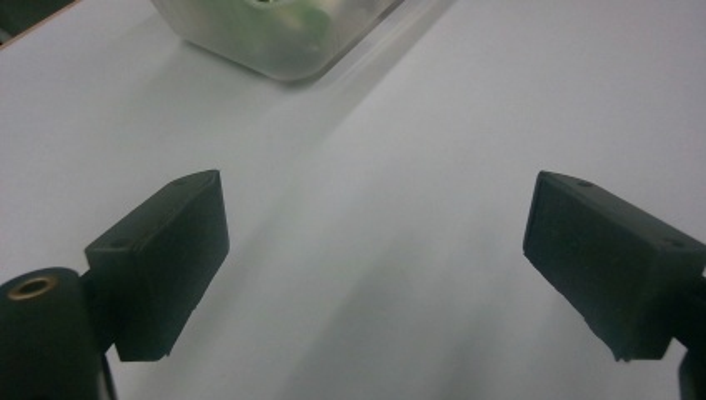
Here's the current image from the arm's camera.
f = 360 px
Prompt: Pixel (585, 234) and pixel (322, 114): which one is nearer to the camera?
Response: pixel (585, 234)

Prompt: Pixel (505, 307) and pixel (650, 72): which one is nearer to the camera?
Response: pixel (505, 307)

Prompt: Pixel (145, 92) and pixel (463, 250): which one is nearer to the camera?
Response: pixel (463, 250)

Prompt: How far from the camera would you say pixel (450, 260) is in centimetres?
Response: about 13.6 cm

